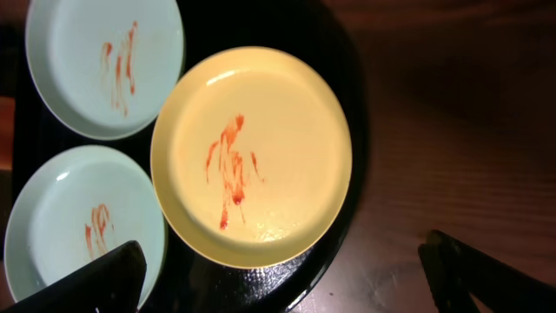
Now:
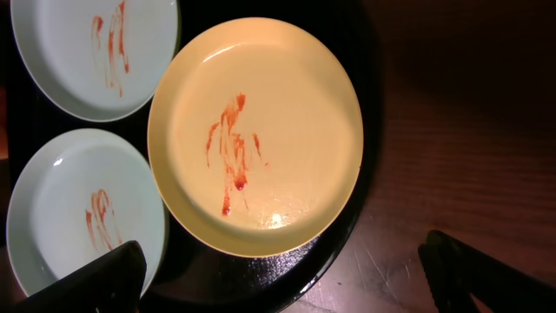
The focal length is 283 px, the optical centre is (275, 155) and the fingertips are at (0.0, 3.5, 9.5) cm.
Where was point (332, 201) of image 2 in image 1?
[324, 214]
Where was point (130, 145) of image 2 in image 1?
[133, 162]
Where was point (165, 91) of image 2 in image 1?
[168, 112]
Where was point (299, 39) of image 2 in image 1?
[294, 66]
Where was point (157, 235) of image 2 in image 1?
[156, 248]
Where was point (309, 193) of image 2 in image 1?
[303, 207]
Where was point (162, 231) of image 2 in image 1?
[161, 245]
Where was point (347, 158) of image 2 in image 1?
[337, 175]
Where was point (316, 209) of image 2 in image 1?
[309, 222]
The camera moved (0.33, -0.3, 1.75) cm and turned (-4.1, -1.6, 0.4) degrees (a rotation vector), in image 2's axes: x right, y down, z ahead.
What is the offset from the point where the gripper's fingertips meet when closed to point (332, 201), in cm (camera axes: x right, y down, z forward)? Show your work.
In image 1: (324, 214)
Lens distortion: small
Corrected for the turn = (324, 214) rotated by (4.1, 1.6, -0.4) degrees = (332, 193)
Disparity in y = 193 − 201 = -8 px, too small to triangulate
Depth ≈ 20.6 cm
Right of the camera = (x − centre x) × depth / focal length = (332 − 275) × 20.6 / 283 = 4.1 cm
Down from the camera = (y − centre y) × depth / focal length = (201 − 155) × 20.6 / 283 = 3.3 cm
Offset = (right, down, depth) − fingertips = (4.1, 3.3, 20.6) − (0.0, 3.5, 9.5) = (4.1, -0.2, 11.1) cm
Would the fingertips close on that exact spot? no
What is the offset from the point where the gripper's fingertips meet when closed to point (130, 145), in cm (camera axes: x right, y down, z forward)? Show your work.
In image 1: (133, 162)
Lens distortion: small
Corrected for the turn = (133, 162) rotated by (4.1, 1.6, -0.4) degrees = (143, 143)
Disparity in x = 143 − 130 = 13 px
Pixels from centre = 143 − 275 = -132 px
Depth = (focal length × move right − pixels from centre × move ahead) / disparity = (283 × 0.33 − (-132) × 1.75) / 13 = (93.39 − (-231)) / 13 = 324.39 / 13 = 25.0 cm
Right of the camera = (x − centre x) × depth / focal length = (130 − 275) × 25.0 / 283 = -12.8 cm
Down from the camera = (y − centre y) × depth / focal length = (145 − 155) × 25.0 / 283 = -0.9 cm
Offset = (right, down, depth) − fingertips = (-12.8, -0.9, 25.0) − (0.0, 3.5, 9.5) = (-12.8, -4.4, 15.5) cm
Would the fingertips close on that exact spot? no
